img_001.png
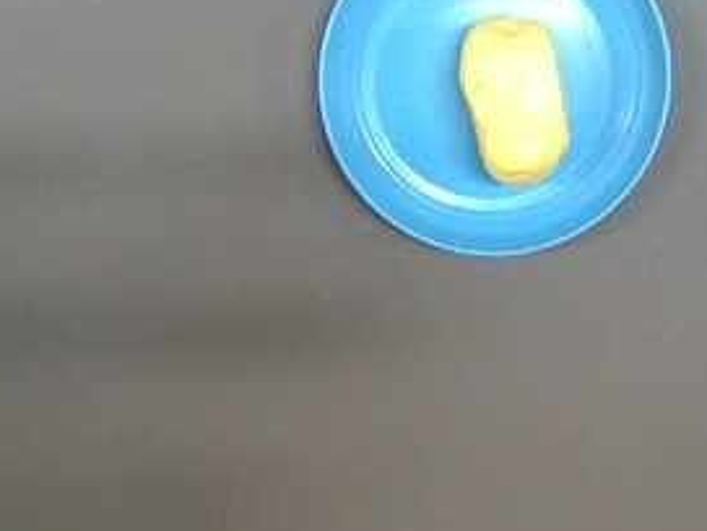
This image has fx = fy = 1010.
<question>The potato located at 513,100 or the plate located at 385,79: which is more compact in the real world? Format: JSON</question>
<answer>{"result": "potato"}</answer>
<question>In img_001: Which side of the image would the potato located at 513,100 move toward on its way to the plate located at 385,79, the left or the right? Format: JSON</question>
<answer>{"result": "left"}</answer>
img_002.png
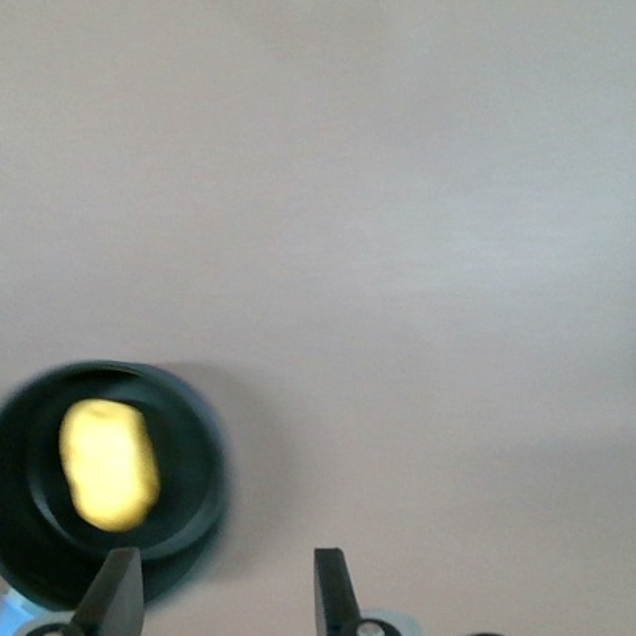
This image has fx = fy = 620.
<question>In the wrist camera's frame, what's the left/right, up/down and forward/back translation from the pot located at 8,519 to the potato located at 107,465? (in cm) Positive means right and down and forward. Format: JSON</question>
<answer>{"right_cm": 6.7, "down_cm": -3.7, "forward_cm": 0.2}</answer>
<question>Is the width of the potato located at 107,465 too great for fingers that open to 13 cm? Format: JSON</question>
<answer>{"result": false}</answer>
